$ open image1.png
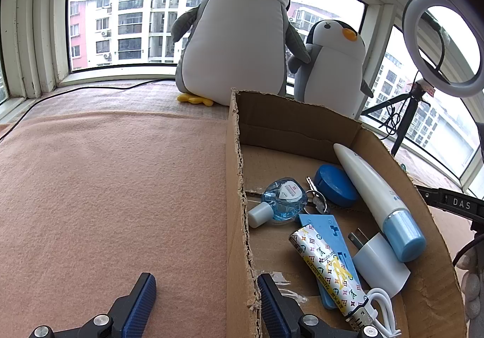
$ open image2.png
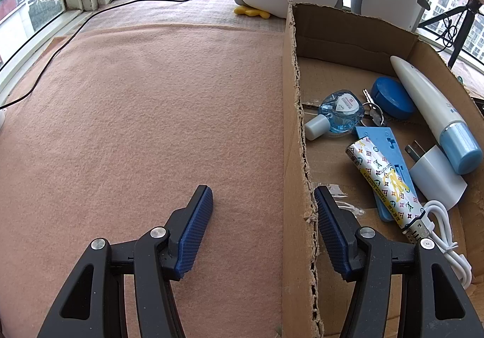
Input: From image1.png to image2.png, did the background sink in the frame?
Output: No
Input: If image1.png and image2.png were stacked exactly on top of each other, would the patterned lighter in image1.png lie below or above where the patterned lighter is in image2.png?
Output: Below
